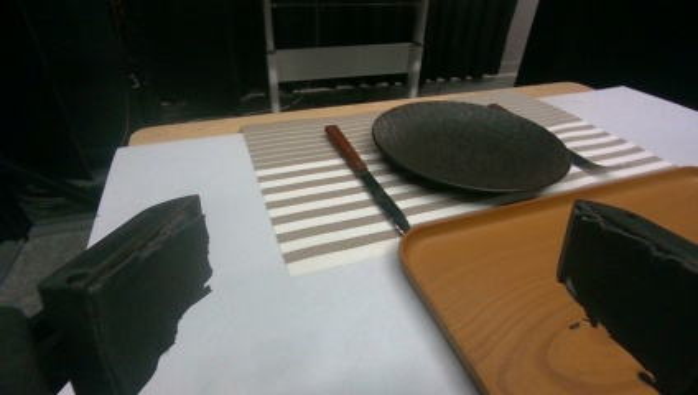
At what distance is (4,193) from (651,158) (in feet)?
5.052

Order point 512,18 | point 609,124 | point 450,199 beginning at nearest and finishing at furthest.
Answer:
point 450,199 → point 609,124 → point 512,18

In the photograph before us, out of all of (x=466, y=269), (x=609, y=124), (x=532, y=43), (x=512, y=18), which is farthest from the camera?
(x=512, y=18)

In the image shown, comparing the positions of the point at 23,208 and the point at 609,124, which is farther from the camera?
the point at 23,208

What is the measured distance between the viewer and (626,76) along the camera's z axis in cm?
121.6

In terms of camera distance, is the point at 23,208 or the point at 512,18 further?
the point at 512,18

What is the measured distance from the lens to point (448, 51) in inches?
93.25

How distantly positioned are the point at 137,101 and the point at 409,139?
133.2 centimetres

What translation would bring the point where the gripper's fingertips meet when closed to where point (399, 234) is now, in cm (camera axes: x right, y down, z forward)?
(3.1, 2.2, 17.7)

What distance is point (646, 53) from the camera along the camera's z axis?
3.750ft

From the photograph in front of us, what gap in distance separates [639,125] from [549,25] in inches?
44.45

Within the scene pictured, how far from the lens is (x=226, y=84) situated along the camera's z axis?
63.89 inches

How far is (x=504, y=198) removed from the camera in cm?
33.4

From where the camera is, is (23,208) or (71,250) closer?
(71,250)

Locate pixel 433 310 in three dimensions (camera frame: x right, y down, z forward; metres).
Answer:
(0.052, 0.069, 0.220)

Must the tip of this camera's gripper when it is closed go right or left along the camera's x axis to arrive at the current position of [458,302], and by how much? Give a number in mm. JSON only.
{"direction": "right", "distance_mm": 62}

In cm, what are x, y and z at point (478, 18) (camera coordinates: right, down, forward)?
(83.4, -115.8, 229.6)

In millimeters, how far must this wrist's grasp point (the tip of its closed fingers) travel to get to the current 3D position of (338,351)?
126

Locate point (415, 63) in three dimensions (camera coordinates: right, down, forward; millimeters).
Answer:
(343, -695, 1840)

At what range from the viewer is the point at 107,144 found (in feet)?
4.410

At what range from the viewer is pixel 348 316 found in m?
0.227

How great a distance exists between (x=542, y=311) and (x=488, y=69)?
267.2 centimetres

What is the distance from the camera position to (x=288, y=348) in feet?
0.682

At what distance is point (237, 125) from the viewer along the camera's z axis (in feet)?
1.621

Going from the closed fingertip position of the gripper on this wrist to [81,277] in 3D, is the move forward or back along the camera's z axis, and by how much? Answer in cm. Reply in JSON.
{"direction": "back", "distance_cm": 5.7}

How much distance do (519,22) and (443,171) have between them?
2.696 meters

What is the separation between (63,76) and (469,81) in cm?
233.2
